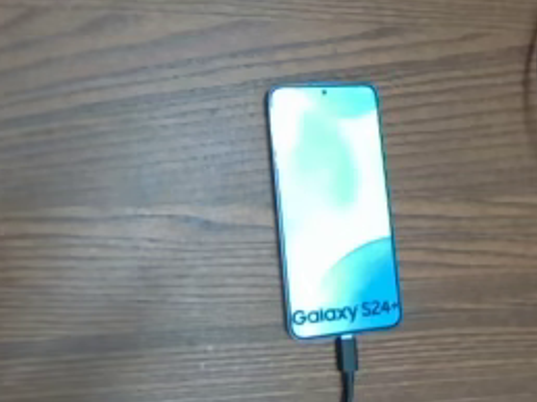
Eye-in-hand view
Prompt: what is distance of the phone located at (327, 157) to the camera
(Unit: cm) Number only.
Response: 43.2

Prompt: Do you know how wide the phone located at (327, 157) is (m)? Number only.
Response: 0.075

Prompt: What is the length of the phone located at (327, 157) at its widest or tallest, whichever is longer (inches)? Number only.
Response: 6.2

